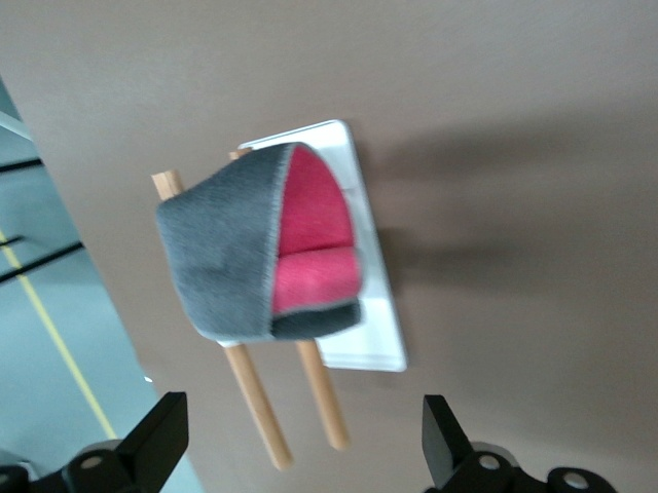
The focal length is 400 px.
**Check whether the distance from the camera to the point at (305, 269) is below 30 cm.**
Yep

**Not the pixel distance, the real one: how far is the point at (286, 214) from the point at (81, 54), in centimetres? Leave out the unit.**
31.9

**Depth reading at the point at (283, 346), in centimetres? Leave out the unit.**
45.5

